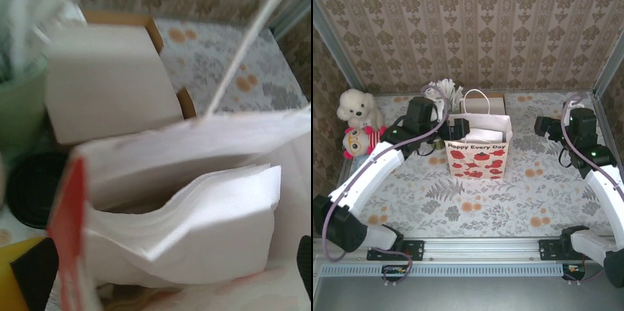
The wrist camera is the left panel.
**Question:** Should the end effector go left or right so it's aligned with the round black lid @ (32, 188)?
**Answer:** Left.

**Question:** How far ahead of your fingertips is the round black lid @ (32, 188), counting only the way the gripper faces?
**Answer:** Around 18.2 centimeters.

